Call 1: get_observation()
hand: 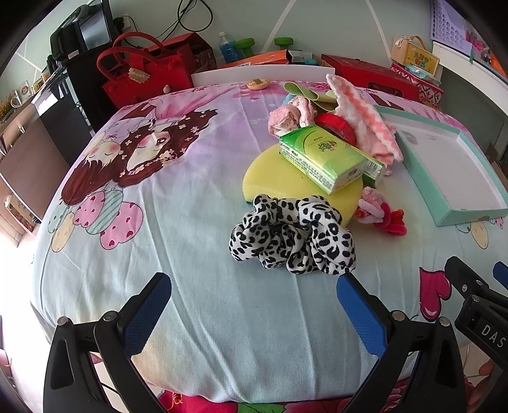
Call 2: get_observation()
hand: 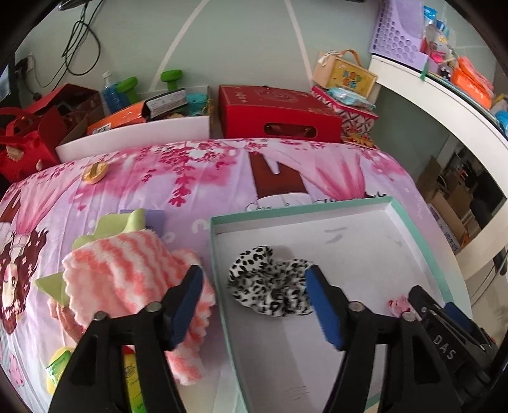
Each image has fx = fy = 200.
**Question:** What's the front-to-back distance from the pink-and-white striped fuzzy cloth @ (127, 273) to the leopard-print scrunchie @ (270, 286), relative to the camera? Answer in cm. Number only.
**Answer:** 4.8

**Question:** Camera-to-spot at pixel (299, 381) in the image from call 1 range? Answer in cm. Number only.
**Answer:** 9.5

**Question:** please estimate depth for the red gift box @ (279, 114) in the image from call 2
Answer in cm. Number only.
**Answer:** 43.4

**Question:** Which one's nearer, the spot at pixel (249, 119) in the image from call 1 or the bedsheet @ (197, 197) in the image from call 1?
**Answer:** bedsheet @ (197, 197) in the image from call 1

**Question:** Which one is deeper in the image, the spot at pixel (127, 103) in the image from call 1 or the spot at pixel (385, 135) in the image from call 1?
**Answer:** spot at pixel (127, 103) in the image from call 1

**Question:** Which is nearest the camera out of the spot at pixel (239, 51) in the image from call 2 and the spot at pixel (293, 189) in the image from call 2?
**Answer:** spot at pixel (293, 189) in the image from call 2

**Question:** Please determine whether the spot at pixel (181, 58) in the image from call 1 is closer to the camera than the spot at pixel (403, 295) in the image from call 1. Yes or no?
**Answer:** No

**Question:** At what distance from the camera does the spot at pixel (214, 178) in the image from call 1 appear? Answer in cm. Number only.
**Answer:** 20.7

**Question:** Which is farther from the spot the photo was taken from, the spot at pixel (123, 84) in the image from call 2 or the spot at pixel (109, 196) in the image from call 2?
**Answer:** spot at pixel (123, 84) in the image from call 2

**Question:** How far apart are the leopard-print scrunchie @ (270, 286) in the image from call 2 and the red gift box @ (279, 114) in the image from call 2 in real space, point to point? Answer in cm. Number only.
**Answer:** 42.0

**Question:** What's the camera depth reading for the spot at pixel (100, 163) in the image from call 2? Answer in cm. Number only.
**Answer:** 25.7

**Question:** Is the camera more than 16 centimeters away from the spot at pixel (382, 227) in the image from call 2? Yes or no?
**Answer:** Yes

